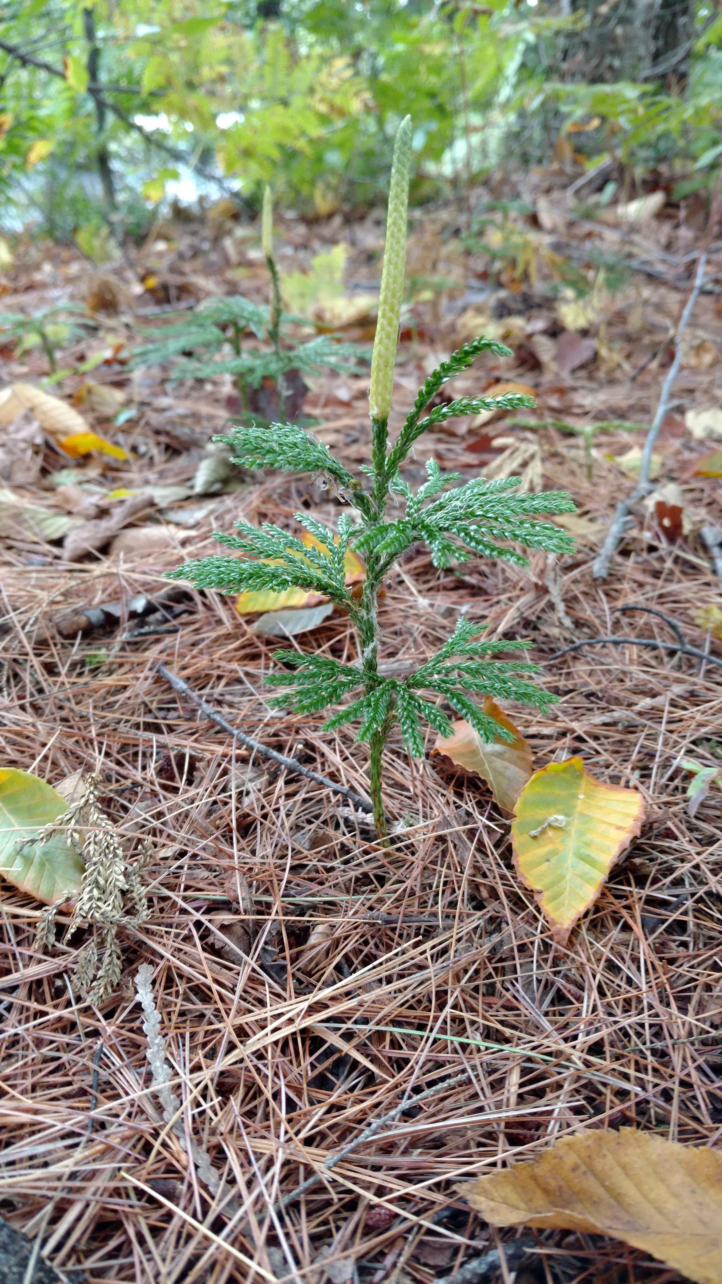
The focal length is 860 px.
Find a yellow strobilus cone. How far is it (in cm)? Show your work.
Location: (391, 278)
Edges: (379, 419), (407, 116)
Apparent span = √((407 − 379)² + (419 − 116)²) = 304 px
Actual span ≈ 4.9 cm
Distance = focal length × actual span ÷ apparent span = 860 × 4.9 ÷ 304 = 13.9 cm
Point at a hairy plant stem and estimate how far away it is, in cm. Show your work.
Location: (371, 619)
Edges: (375, 419), (379, 839)
Apparent span = √((379 − 375)² + (839 − 419)²) = 420 px
Actual span ≈ 7.8 cm
Distance = focal length × actual span ÷ apparent span = 860 × 7.8 ÷ 420 = 16.0 cm
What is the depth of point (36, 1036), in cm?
14.8
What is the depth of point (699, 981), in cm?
15.8
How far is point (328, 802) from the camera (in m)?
0.191
